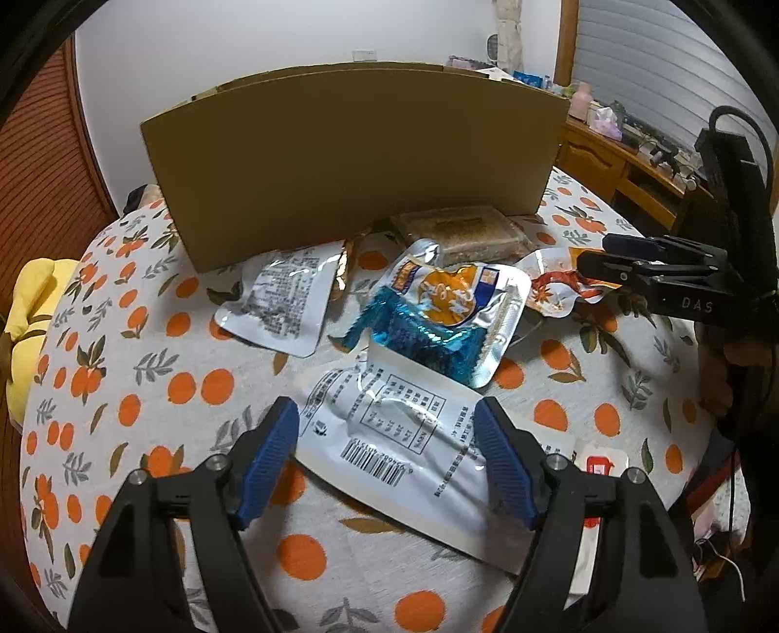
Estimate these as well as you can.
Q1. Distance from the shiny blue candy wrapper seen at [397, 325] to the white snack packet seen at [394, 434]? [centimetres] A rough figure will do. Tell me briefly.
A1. Close to 5 centimeters.

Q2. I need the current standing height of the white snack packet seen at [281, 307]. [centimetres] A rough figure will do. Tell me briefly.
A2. Its top is 2 centimeters up.

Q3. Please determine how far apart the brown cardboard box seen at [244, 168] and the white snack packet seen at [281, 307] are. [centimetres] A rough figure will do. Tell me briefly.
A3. It's about 9 centimeters.

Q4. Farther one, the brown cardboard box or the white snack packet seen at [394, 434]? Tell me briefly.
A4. The brown cardboard box is further.

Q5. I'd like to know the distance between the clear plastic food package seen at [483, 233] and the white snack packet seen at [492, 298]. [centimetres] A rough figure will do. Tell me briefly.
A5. Approximately 7 centimeters.

